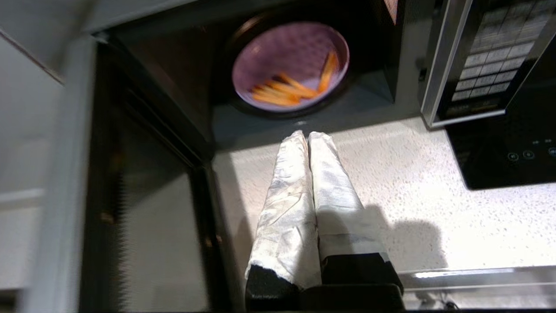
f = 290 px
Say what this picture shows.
A gripper with two pale, wrapped fingers points toward an open microwave that has a purple bowl of orange strips inside.

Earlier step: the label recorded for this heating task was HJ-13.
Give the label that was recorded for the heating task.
The recorded label was HJ-13.

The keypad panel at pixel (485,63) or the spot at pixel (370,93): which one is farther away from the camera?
the spot at pixel (370,93)

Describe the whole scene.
An open microwave sits on a pale speckled countertop, with its door swung out to the left and a purple bowl holding orange strips inside. Two pale, wrapped gripper fingers reach in from the bottom and cast a shadow on the counter. A glossy black surface with small markings is on the right.

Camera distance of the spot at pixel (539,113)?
0.410 m

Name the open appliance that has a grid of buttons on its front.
A microwave oven

